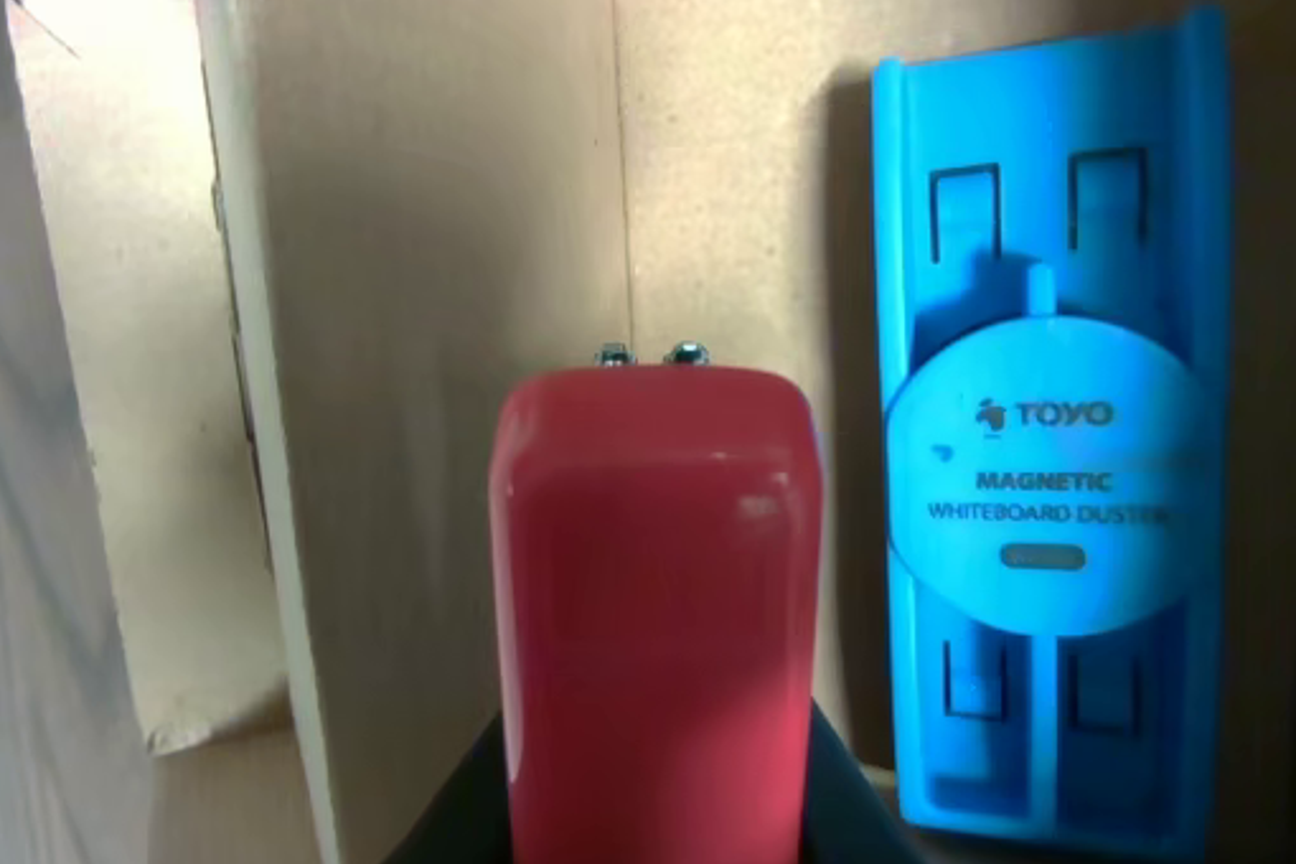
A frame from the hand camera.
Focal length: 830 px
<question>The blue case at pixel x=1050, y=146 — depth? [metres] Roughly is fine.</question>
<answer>Maybe 0.14 metres.</answer>
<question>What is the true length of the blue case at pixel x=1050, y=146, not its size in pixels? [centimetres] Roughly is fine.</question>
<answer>Roughly 14 centimetres.</answer>
